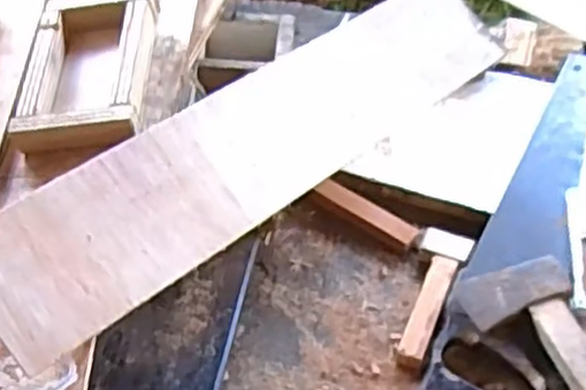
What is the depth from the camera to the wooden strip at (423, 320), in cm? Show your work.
Opposite edges: (446, 257), (404, 367)
Physical size across the line of sight ≈ 9.7 cm
Size in the image = √((446 − 404)² + (367 − 257)²) = 118 px
Focal length ≈ 760 px
Distance = focal length × physical size ÷ size in the image = 760 × 9.7 ÷ 118 = 62.5 cm
